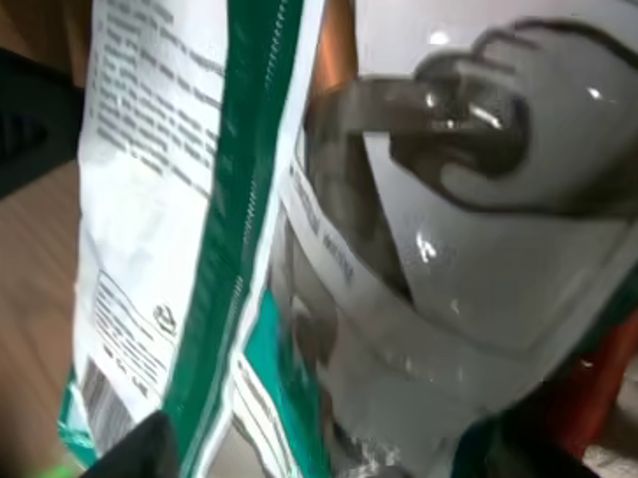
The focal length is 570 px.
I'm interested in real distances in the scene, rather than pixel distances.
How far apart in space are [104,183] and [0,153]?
0.02 meters

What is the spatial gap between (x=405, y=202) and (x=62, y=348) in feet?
0.61

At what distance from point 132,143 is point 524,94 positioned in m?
0.10

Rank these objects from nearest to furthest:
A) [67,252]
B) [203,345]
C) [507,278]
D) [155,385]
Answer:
[507,278] < [203,345] < [155,385] < [67,252]

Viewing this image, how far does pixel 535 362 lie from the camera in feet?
0.24

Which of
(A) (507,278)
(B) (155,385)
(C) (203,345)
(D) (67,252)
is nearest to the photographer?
(A) (507,278)

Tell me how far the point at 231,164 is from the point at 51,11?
0.302 feet

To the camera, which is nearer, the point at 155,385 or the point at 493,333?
the point at 493,333

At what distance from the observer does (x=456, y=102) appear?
6.9 centimetres

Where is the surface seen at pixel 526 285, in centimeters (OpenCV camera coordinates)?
(2.5, 0.6, 6.9)

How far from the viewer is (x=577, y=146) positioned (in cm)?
6.0

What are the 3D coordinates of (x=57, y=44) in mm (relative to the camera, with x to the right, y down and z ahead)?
(-75, -55, 162)

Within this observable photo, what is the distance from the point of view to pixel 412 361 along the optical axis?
0.275 ft

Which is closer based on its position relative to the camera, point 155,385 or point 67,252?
point 155,385

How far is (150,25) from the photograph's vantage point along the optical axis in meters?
0.12

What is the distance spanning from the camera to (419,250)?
0.08 metres

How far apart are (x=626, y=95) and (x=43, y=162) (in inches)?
5.29

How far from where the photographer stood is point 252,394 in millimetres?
119

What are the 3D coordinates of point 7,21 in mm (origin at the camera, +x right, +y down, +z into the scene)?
(-97, -68, 177)

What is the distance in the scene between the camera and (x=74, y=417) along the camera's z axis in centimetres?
19.9

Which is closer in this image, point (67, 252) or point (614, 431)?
point (614, 431)

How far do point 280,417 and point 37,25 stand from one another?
0.13 m

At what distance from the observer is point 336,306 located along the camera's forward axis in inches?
3.61
